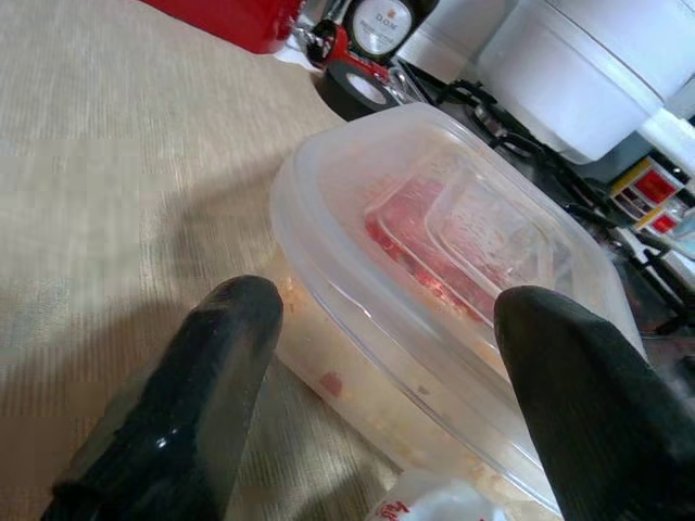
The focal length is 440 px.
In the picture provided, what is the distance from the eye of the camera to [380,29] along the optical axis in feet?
1.39

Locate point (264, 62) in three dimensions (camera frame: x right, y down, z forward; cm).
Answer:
(-6.0, -14.0, 31.2)

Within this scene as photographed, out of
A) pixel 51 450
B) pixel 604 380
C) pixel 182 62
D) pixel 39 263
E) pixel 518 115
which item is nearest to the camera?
pixel 604 380

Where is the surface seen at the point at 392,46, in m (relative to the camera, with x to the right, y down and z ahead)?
(0.043, -0.215, 0.444)

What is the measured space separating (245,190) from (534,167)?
1.273 ft

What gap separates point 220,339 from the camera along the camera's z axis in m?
0.07

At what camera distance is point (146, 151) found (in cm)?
17.9

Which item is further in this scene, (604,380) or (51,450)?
(51,450)

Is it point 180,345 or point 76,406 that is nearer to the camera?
point 180,345

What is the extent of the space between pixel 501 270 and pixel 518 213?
0.175 ft

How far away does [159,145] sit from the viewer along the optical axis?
18.6cm

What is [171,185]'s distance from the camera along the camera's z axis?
0.17 meters

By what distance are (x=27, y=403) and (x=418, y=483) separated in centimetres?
9.3

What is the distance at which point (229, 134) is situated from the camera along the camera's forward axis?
0.727 ft

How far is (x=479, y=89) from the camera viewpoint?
50.1 cm

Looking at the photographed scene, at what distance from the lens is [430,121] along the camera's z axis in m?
0.24

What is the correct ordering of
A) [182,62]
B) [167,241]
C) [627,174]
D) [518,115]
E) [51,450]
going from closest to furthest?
[51,450], [167,241], [182,62], [518,115], [627,174]

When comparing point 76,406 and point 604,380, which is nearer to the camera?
point 604,380

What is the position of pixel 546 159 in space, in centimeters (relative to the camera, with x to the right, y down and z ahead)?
(21.9, -11.2, 49.1)

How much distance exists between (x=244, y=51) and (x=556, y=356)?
0.982ft

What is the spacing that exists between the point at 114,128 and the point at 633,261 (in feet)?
1.47

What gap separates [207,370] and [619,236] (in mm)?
460

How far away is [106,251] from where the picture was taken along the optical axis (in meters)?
0.14
